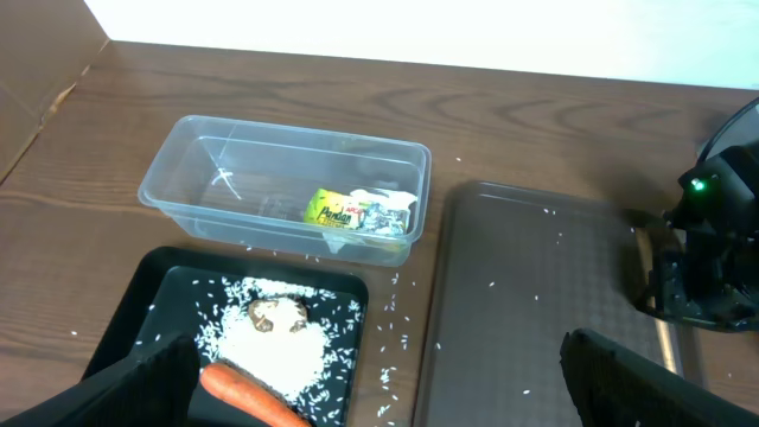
the black tray located at (491, 378) approach depth from the fingertips: 227 mm
fingertip advance needed to reach the carrot: 204 mm
the carrot side-to-side offset from the gripper axis: left: 158 mm
jaw alignment to the black tray located at (491, 378): right: 119 mm, down: 275 mm
Image vertical correction to aim the jaws at the carrot: down
